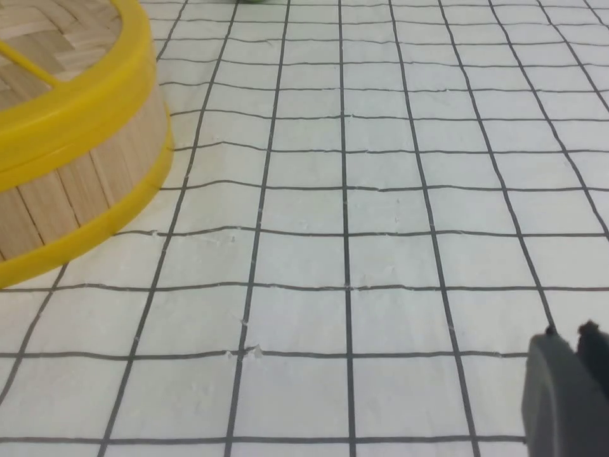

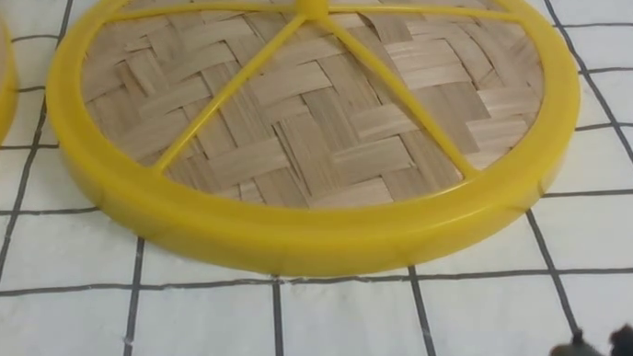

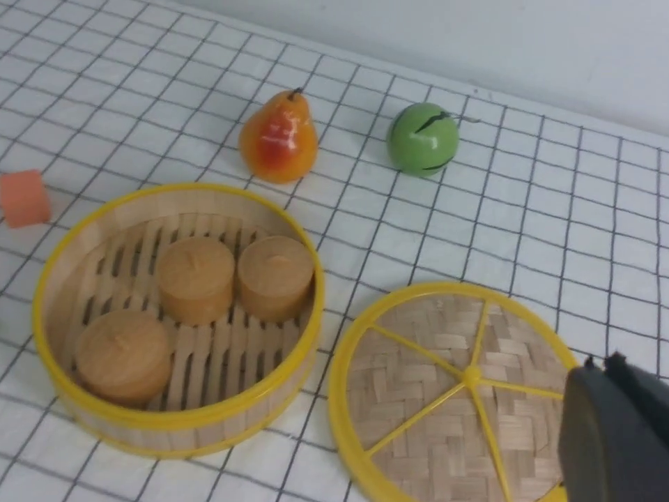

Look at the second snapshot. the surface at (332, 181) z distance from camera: 11.4 inches
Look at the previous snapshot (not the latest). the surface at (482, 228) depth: 11.6 inches
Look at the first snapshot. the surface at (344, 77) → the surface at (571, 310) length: 10.0 inches
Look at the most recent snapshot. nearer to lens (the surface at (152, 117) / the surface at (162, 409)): the surface at (162, 409)
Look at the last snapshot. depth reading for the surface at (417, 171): 26.8 inches
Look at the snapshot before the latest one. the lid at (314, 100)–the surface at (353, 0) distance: 2.7 inches
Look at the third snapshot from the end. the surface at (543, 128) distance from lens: 15.0 inches
